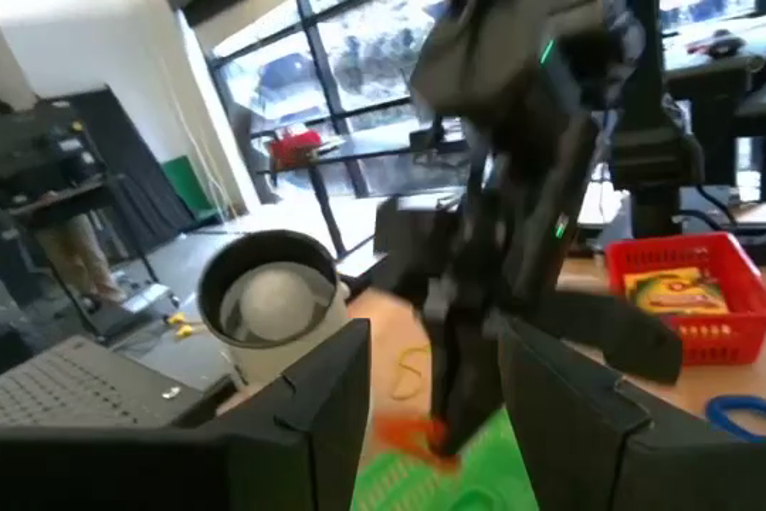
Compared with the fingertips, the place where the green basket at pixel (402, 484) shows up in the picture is lower.
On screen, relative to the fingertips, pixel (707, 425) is lower.
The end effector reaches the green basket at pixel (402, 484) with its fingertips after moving 0 cm to the left, 23 cm down and 18 cm forward.
